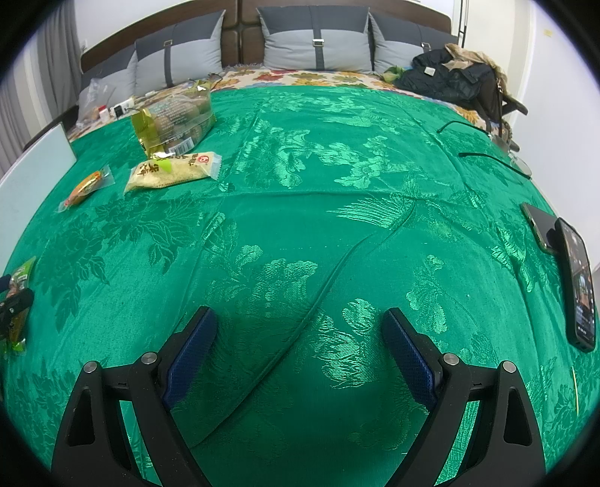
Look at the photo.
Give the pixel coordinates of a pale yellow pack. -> (174,170)
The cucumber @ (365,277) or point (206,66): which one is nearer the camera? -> can't see any cucumber
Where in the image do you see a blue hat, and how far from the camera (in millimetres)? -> not in the image
